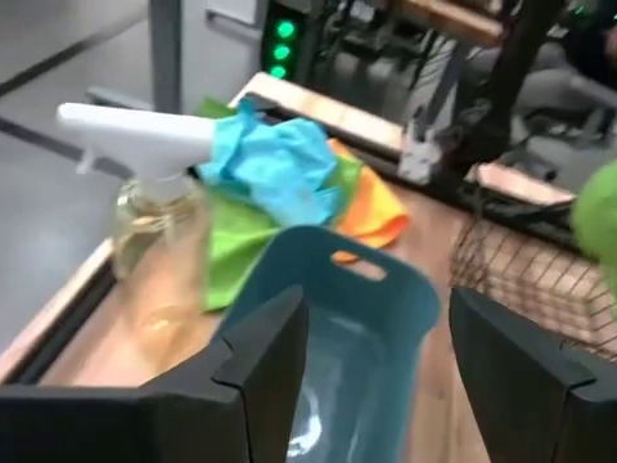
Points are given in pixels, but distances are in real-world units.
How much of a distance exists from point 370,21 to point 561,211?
7.607 ft

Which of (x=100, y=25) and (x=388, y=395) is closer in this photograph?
(x=388, y=395)

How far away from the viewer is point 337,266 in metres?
0.470

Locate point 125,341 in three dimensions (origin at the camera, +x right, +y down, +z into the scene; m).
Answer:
(-0.190, 0.115, 0.451)

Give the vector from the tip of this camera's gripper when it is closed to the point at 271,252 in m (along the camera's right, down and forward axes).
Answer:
(-0.056, 0.001, 0.316)

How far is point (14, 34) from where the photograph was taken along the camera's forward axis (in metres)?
2.348

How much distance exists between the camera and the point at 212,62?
256.0 centimetres

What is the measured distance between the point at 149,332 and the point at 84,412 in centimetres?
40.3

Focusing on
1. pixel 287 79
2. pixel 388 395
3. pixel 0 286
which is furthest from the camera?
pixel 287 79

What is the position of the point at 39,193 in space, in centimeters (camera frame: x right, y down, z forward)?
(-99.9, -14.1, 163.6)

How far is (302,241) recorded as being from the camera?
1.480ft

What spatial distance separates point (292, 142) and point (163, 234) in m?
0.356

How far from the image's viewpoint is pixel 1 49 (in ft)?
7.350

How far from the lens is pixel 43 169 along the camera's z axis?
67.67 inches

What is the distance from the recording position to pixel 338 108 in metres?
0.827

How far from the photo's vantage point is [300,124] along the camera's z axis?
646mm

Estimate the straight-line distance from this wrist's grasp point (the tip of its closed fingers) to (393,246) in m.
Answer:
0.522

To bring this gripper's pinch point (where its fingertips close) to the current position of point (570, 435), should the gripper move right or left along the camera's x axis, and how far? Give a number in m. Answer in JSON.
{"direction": "right", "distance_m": 0.018}

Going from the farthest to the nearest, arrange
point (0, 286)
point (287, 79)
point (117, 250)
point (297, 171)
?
point (287, 79) > point (0, 286) > point (297, 171) > point (117, 250)

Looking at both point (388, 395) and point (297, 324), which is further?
point (388, 395)

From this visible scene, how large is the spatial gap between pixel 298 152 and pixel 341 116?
0.768ft

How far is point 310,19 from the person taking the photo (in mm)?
2015

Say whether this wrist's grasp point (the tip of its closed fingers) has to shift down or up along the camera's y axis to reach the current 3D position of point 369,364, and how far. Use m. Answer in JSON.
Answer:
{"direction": "down", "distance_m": 0.135}

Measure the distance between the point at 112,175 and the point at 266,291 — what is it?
5.066 ft

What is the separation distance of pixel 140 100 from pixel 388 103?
4.534 ft

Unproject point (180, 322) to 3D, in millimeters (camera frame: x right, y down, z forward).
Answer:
(-120, 86, 405)

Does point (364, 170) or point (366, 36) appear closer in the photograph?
point (364, 170)
